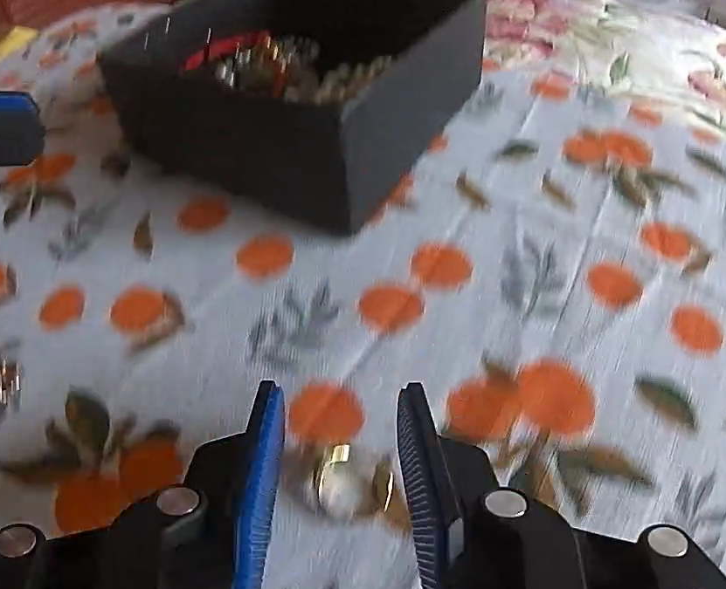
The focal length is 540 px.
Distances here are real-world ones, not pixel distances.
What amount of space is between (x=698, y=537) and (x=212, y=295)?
174 millimetres

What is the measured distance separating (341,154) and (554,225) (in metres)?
0.088

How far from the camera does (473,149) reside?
0.225 m

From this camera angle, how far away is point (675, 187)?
0.207 meters

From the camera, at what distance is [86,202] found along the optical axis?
0.713 ft

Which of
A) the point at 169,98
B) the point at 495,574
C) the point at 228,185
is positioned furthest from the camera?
the point at 228,185

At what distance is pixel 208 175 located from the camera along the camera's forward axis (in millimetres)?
211

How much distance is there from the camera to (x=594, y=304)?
172 mm

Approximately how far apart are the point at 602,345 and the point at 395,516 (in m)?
0.085

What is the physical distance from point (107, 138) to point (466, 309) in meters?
0.201

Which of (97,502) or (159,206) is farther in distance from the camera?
(159,206)

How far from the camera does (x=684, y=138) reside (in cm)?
22.8

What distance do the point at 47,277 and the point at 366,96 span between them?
14.3cm

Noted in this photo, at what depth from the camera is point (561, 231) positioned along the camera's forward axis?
193 mm

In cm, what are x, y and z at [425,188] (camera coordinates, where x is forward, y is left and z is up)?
(21.0, -2.5, 4.2)

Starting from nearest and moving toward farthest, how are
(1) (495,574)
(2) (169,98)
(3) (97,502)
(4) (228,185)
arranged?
(1) (495,574) < (3) (97,502) < (2) (169,98) < (4) (228,185)

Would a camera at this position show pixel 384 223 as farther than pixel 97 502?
Yes

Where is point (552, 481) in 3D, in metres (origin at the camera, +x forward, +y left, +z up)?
(0.136, -0.052, -0.052)

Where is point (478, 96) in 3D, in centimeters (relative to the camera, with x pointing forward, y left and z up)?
(25.2, -5.8, 9.8)

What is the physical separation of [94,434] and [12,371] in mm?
47

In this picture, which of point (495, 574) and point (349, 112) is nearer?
point (495, 574)

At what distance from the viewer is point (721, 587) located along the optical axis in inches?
2.26

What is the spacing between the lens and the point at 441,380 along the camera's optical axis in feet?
0.517
